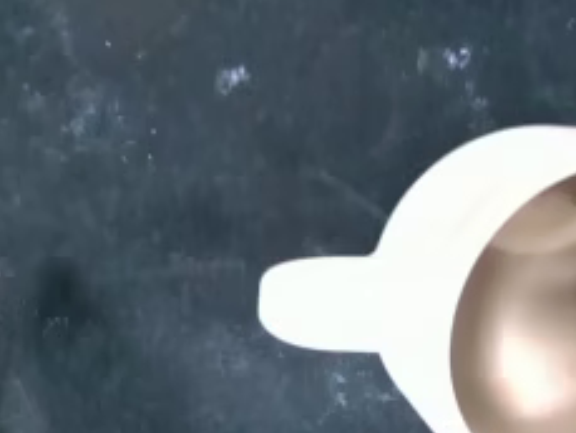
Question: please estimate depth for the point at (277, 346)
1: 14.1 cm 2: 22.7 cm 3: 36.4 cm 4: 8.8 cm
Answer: 1: 14.1 cm

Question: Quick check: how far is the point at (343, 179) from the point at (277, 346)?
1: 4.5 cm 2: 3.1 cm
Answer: 2: 3.1 cm

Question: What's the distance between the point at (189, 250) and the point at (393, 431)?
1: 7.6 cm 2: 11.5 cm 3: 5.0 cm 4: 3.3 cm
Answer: 3: 5.0 cm

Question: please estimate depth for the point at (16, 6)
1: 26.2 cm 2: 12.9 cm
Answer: 2: 12.9 cm

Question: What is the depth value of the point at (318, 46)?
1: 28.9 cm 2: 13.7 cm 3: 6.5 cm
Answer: 2: 13.7 cm

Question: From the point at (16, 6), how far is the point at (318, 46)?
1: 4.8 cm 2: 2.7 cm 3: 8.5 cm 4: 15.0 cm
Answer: 1: 4.8 cm

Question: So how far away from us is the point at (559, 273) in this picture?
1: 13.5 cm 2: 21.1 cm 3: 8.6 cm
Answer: 1: 13.5 cm

